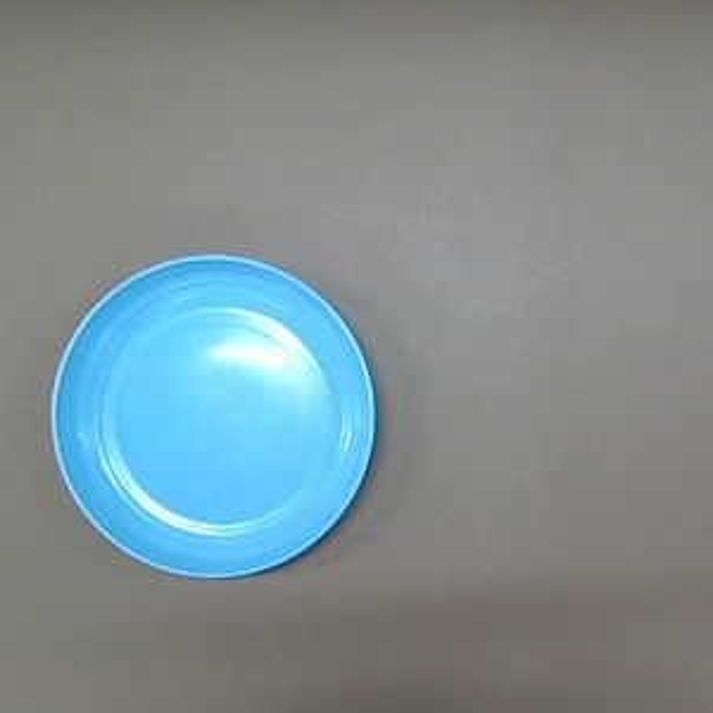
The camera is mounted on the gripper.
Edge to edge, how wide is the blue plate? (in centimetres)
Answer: 19.6
